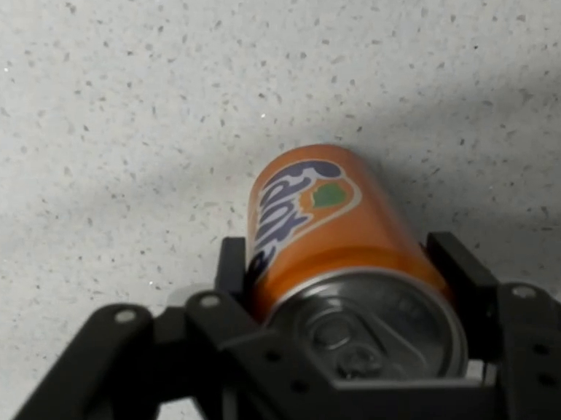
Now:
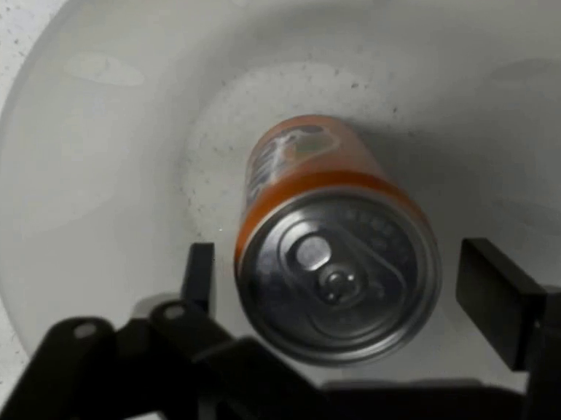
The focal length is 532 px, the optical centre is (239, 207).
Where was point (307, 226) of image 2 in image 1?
moved
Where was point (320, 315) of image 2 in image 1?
moved
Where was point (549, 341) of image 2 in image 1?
on the gripper
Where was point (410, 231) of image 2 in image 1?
moved
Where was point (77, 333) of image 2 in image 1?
on the gripper
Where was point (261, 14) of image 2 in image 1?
out of view
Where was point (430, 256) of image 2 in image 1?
moved
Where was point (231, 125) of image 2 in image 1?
out of view
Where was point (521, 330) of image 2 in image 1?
on the gripper
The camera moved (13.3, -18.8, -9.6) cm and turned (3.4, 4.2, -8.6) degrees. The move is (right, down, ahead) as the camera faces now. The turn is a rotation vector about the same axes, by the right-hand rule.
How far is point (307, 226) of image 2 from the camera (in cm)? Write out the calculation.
Same point in image 1: it moved, so can't triangulate
Depth by eye: about 14.1 cm
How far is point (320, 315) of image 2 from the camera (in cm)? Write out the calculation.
Same point in image 1: it moved, so can't triangulate
Depth by eye: about 14.6 cm
